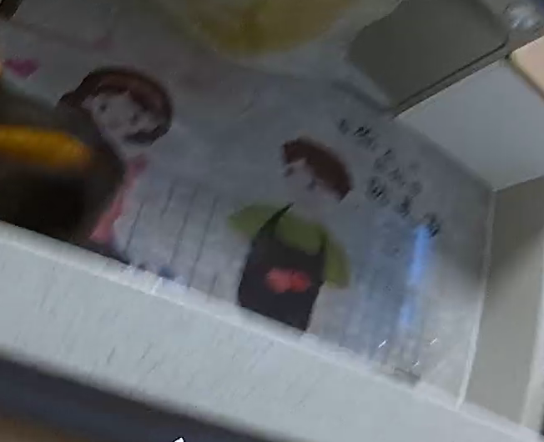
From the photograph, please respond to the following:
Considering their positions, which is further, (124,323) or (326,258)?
(326,258)

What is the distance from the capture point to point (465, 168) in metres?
1.267

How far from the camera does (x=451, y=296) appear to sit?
1.149 meters

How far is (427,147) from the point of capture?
1212 millimetres

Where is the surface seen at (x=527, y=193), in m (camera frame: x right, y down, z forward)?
(0.650, -0.105, 1.191)

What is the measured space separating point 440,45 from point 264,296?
1.960 ft

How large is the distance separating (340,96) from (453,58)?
0.909 feet

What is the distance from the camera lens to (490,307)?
1160mm

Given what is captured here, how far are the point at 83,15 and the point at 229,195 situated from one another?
0.449 metres

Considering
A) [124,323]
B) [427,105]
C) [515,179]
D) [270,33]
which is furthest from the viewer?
[515,179]

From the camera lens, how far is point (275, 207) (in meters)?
0.974

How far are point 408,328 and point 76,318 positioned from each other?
0.949m

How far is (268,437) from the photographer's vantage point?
24.8 cm

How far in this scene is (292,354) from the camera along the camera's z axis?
0.262 meters

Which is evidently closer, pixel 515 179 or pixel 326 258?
pixel 326 258

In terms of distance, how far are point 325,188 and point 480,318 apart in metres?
0.509

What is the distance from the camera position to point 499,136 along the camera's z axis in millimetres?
1105

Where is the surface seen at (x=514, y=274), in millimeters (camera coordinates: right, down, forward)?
(586, 92, 1136)

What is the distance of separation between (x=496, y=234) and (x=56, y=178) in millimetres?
1108

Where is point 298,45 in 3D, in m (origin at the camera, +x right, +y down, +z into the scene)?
(0.065, -0.345, 0.971)

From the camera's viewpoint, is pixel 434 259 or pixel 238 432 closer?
pixel 238 432

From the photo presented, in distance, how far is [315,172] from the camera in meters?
1.036

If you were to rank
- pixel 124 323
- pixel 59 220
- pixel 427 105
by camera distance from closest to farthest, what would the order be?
pixel 124 323 < pixel 59 220 < pixel 427 105
